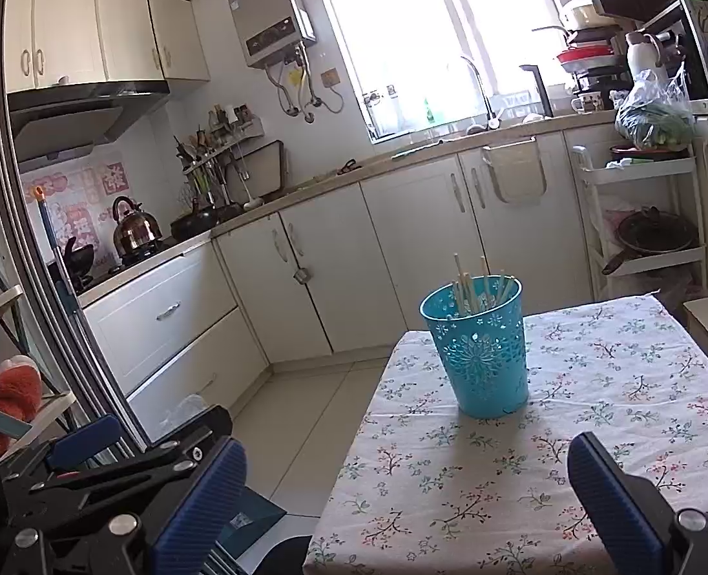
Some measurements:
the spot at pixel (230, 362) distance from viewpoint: 1.69 meters
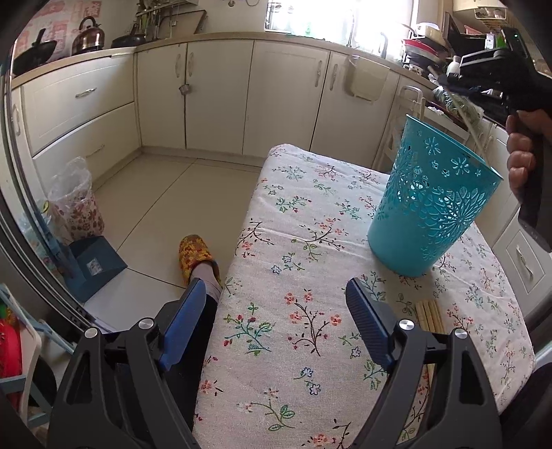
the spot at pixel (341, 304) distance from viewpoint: 0.18 meters
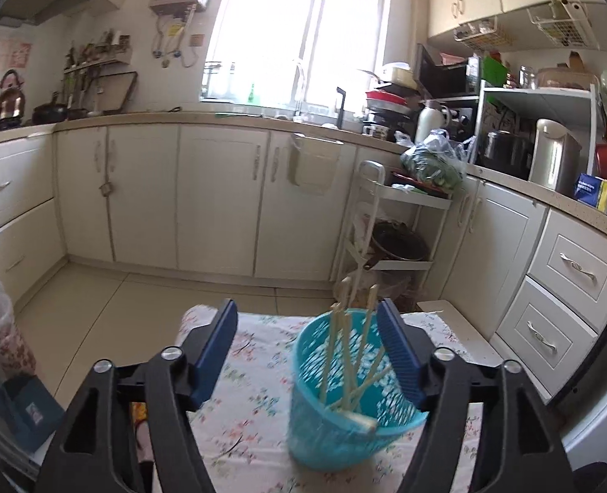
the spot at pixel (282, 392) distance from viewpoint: 0.30 meters
